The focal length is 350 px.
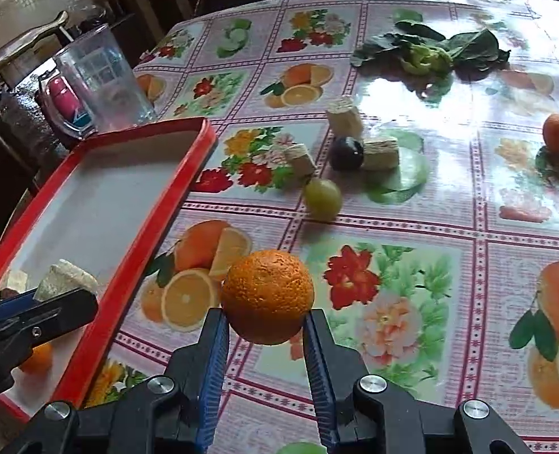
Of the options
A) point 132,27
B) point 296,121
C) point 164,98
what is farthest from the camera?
point 132,27

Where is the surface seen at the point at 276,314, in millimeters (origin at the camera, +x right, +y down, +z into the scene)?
(-1, 29, 112)

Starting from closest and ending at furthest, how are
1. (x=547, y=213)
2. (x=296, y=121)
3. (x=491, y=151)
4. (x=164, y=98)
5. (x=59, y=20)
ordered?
(x=547, y=213), (x=491, y=151), (x=296, y=121), (x=164, y=98), (x=59, y=20)

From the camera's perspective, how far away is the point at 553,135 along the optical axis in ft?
0.661

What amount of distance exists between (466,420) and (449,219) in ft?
0.544

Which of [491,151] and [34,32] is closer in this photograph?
[491,151]

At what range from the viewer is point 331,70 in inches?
14.53

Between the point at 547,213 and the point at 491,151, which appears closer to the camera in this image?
the point at 547,213

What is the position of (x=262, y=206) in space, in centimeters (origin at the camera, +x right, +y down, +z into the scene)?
(-1.3, -1.5, 26.0)

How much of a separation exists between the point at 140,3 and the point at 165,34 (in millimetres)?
298

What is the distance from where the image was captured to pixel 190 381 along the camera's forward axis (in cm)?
8.0

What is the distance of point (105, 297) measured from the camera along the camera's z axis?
202mm

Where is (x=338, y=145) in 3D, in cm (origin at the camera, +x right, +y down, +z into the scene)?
(4.4, -6.0, 25.1)

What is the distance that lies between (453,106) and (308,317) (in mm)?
263

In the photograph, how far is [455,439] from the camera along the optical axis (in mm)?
63

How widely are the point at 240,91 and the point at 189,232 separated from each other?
21.8 centimetres

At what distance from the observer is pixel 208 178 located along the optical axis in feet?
0.996

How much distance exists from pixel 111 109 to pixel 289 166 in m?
0.263

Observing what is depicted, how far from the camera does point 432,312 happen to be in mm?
172

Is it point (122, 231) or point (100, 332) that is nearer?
point (100, 332)

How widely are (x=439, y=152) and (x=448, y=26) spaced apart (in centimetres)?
23.7

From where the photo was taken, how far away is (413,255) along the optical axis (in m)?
0.198

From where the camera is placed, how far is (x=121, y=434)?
5.9cm
